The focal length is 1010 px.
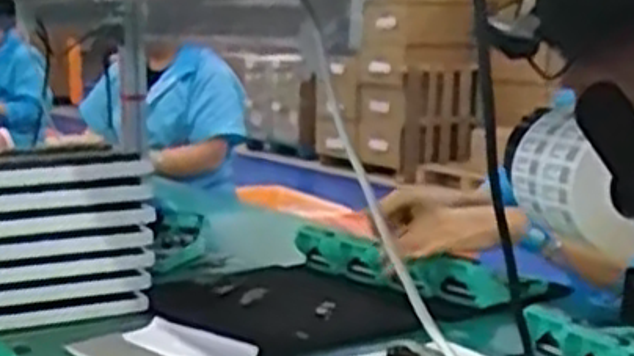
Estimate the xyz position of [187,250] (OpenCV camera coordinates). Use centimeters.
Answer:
(-20.3, 11.3, 157.3)

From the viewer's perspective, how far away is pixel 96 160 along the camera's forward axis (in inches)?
49.43

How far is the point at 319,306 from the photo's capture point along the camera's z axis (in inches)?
49.75

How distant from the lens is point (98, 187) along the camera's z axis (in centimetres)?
125.9

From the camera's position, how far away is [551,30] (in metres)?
1.39

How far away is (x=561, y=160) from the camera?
679mm

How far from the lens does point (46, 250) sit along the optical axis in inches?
49.05

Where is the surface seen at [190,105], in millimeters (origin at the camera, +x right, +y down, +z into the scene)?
(-347, -197, 2773)

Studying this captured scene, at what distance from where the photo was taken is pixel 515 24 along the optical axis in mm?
1382

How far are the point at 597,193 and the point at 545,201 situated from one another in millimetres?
39

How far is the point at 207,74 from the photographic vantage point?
110.74 inches

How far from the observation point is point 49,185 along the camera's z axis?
4.014 ft

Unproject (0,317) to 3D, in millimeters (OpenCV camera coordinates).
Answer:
(-400, 175, 1234)

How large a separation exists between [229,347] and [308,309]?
0.644ft
